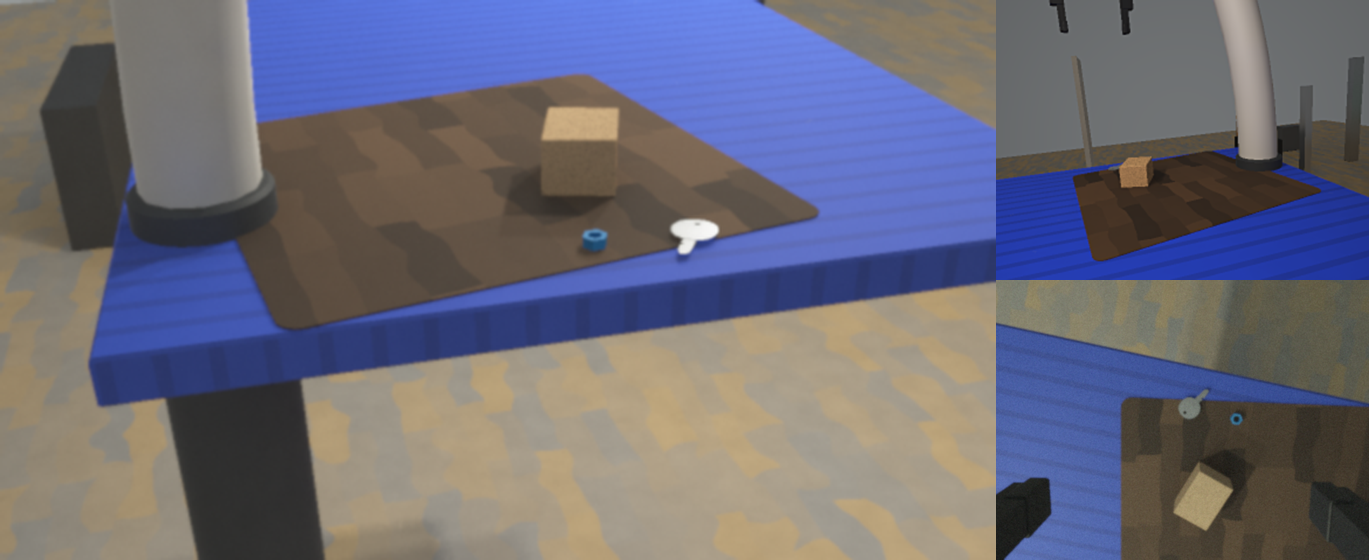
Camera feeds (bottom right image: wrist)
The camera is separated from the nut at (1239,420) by 0.401 metres.
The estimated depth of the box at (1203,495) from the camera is 0.388 metres.
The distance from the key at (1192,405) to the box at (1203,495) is 0.110 metres.
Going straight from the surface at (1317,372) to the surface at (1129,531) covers 0.965 metres.
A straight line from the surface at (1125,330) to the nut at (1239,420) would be 0.860 metres long.
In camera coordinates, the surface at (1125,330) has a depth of 1.154 metres.
